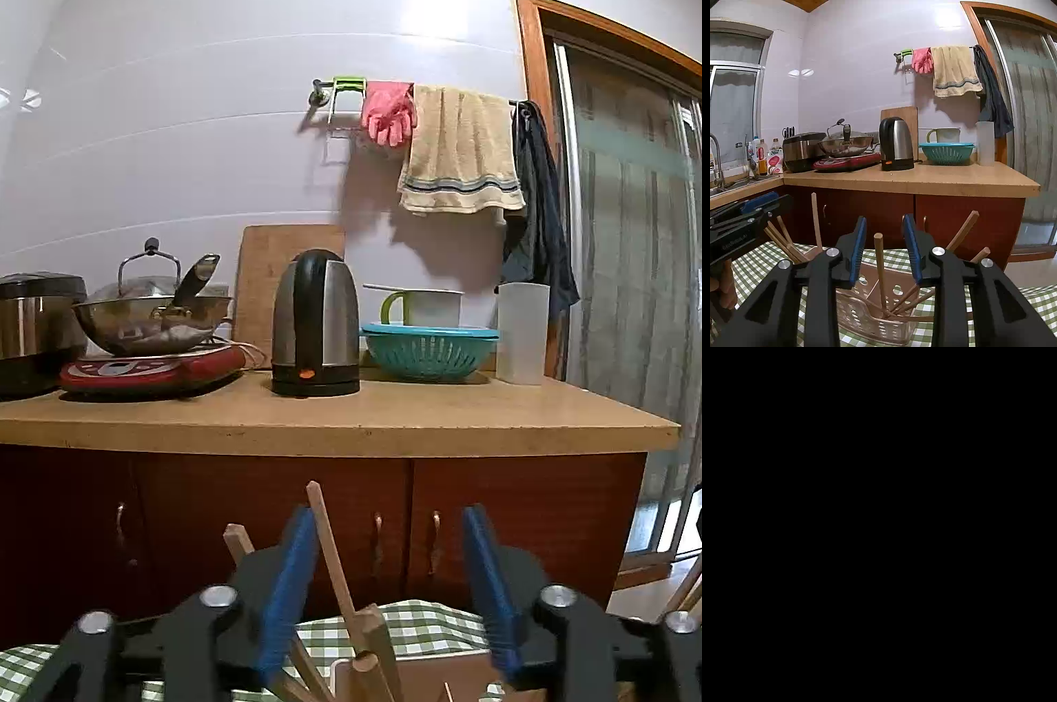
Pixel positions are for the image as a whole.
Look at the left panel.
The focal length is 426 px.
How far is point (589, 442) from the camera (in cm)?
51.8
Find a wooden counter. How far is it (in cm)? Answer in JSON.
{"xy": [322, 422], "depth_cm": 50.8}
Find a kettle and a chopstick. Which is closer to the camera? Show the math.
Kettle: pixel (315, 325), depth ≈ 61.9 cm
Chopstick: pixel (333, 560), depth ≈ 19.3 cm
Compare the depths: 19.3 < 61.9
Answer: chopstick
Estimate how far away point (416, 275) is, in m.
1.02
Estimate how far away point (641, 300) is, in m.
1.35
